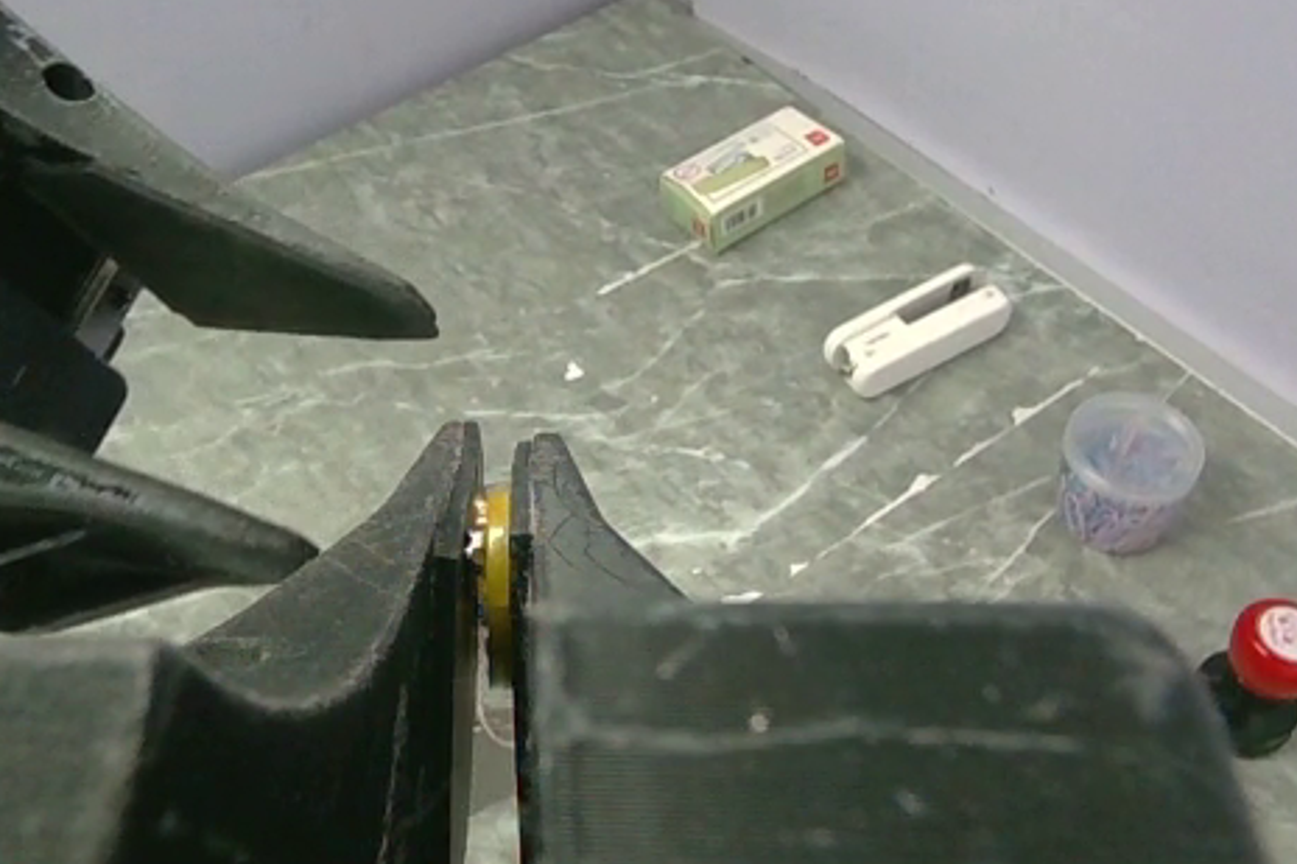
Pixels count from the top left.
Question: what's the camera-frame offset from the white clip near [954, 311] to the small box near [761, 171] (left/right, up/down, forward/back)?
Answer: 3.6in to the left, 3.5in up, 3.5in forward.

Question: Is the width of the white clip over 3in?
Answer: No.

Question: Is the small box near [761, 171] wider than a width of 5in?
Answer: No.

